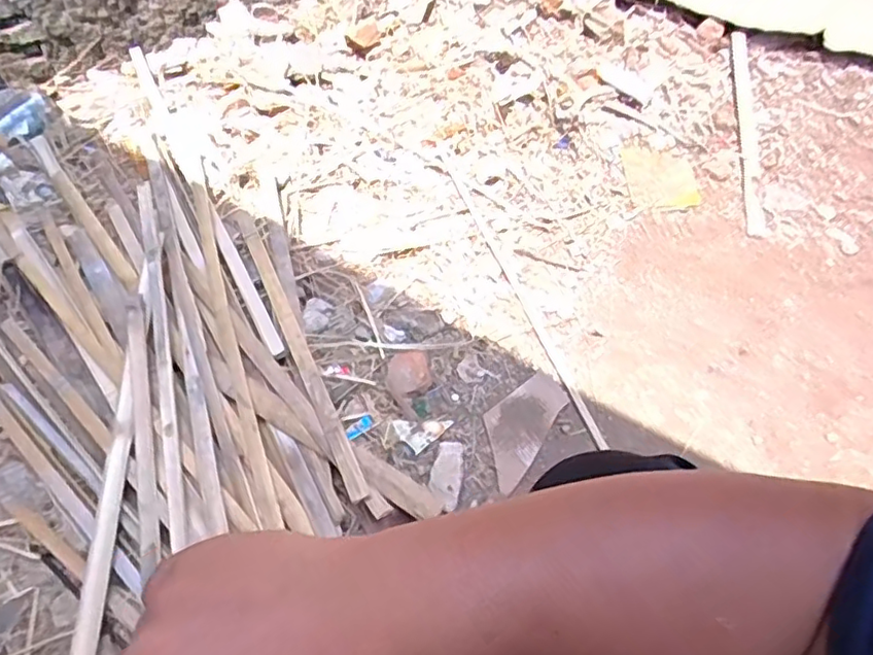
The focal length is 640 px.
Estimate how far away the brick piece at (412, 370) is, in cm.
91.2
